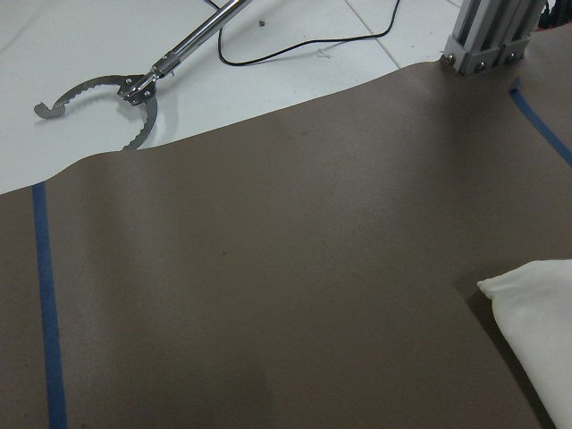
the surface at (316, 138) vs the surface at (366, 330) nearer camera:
The surface at (366, 330).
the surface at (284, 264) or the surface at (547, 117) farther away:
The surface at (547, 117).
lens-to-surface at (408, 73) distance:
15 inches.
